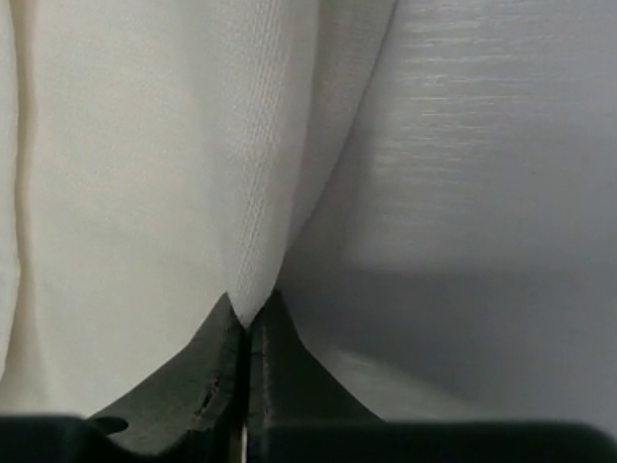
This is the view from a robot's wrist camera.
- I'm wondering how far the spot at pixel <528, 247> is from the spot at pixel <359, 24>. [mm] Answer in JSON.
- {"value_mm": 52}
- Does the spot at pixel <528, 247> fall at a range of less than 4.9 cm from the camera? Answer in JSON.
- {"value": false}
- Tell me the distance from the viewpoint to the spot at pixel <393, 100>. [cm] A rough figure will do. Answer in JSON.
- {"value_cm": 12}
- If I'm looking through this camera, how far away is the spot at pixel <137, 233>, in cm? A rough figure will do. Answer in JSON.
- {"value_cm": 15}
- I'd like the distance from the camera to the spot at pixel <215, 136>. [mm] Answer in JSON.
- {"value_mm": 126}
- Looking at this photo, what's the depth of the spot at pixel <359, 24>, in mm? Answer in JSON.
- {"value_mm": 113}
